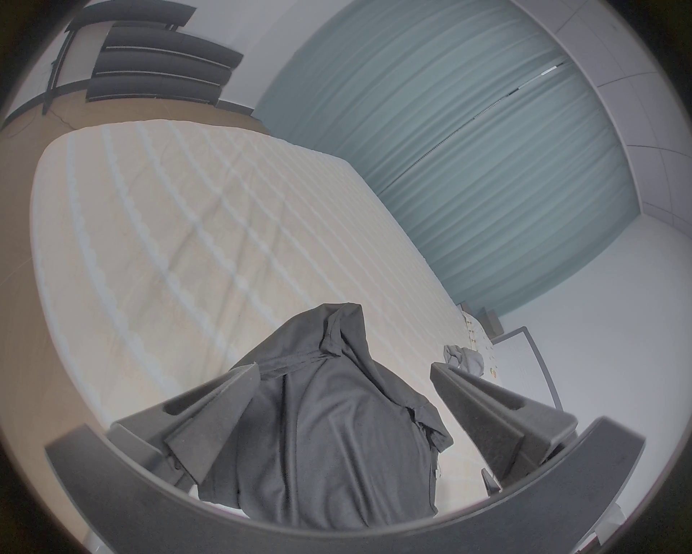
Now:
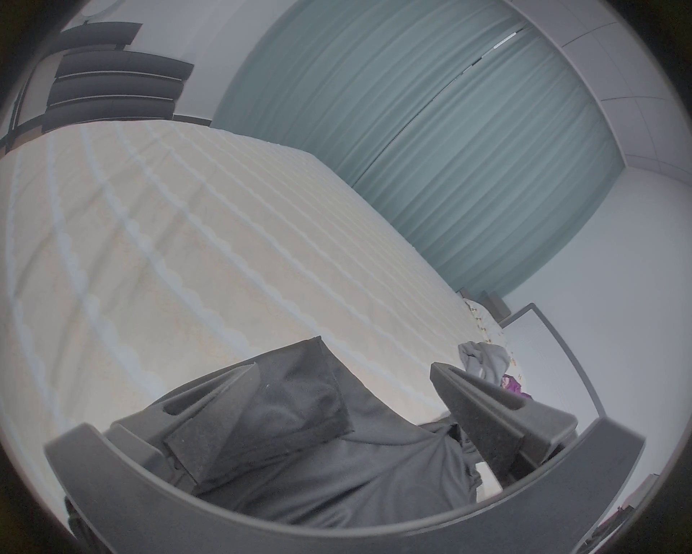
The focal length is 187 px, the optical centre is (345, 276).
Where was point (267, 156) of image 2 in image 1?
[316, 170]
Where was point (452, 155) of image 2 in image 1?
[473, 179]
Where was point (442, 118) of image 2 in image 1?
[470, 144]
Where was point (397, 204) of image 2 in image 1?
[415, 217]
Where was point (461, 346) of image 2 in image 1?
[446, 347]
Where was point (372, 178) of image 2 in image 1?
[397, 190]
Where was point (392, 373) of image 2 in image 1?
[391, 346]
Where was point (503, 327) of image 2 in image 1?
[494, 343]
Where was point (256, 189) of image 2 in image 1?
[314, 206]
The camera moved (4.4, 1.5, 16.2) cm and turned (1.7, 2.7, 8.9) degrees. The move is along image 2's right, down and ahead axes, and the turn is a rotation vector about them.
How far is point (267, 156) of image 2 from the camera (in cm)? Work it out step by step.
In image 1: (316, 170)
Lens distortion: too large to triangulate
Depth ~ 52.0 cm
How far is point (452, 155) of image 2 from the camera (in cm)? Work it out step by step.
In image 1: (473, 179)
Lens distortion: too large to triangulate
Depth ~ 108.7 cm
